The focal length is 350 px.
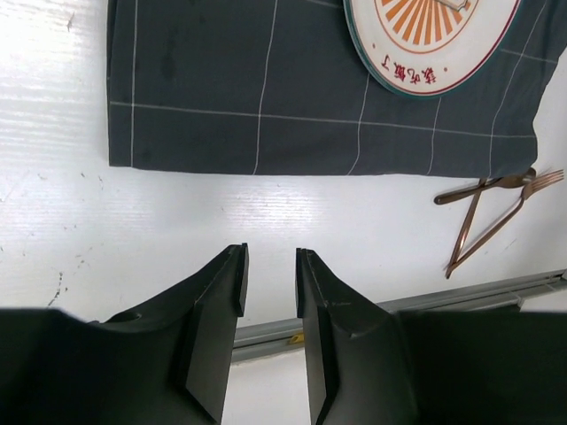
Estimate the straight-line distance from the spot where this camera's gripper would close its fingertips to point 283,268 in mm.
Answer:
223

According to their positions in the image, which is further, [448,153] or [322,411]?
[448,153]

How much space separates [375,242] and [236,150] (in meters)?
0.21

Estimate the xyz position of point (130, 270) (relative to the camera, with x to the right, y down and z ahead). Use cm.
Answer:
(-13.1, 4.7, 29.7)

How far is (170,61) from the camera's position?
23.9 cm

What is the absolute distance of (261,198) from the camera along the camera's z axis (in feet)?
1.05

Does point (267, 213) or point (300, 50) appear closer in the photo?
point (300, 50)

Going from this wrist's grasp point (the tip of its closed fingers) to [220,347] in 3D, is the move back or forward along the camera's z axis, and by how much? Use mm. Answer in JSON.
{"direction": "back", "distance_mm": 42}

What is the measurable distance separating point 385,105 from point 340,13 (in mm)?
92

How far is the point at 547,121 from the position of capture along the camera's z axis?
0.45 metres

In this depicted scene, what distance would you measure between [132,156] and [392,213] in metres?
0.28

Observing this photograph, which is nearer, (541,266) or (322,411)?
(322,411)

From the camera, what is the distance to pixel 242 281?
0.491 ft

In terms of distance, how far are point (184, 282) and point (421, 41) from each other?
1.034ft

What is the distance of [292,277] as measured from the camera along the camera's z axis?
379 millimetres

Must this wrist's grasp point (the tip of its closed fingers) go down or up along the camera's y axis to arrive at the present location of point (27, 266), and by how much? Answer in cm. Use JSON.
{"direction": "down", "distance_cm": 2.2}

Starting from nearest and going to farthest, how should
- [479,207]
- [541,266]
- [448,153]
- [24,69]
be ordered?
1. [24,69]
2. [448,153]
3. [479,207]
4. [541,266]

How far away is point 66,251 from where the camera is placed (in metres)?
0.27

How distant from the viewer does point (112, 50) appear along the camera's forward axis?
22.0cm

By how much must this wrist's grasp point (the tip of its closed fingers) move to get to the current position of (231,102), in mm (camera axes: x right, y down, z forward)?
(-34, -105, 120)

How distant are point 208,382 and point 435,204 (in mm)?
396

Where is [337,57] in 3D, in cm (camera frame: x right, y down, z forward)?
(4.5, -13.2, 28.9)

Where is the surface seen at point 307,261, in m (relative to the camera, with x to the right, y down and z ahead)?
(0.009, 0.016, 0.124)

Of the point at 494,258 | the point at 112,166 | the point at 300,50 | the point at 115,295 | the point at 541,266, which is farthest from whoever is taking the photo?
the point at 541,266

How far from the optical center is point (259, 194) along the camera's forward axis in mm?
318

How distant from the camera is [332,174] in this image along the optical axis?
33.6 centimetres

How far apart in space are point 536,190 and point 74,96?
1.893 ft
